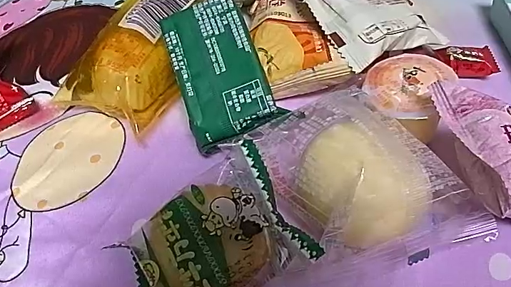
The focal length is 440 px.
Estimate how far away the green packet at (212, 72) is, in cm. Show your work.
True size ~ 3.9 cm
Opposite edges: (180, 86), (256, 54)
Apparent size = sqrt((256 - 180)**2 + (86 - 54)**2) = 82 px
Distance = focal length * true size / apparent size = 440 * 3.9 / 82 = 20.9 cm
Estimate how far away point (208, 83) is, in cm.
19.8
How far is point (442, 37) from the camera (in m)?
0.217
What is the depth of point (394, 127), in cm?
16.5
